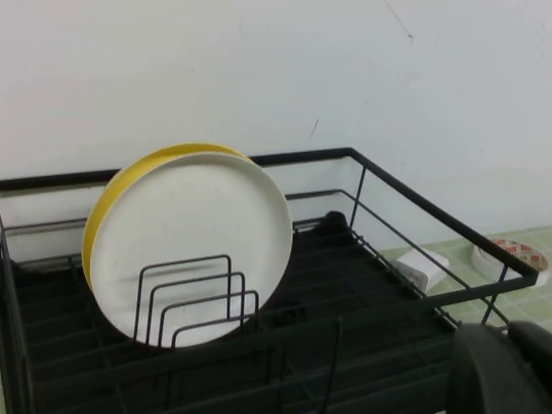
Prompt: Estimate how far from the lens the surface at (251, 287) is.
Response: 628 millimeters

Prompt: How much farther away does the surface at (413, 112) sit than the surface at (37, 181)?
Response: 161 millimeters

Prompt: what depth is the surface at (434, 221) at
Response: 890 millimeters

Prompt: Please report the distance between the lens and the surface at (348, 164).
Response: 806 millimeters

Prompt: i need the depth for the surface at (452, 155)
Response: 848 millimeters

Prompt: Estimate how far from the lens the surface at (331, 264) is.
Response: 763 millimeters

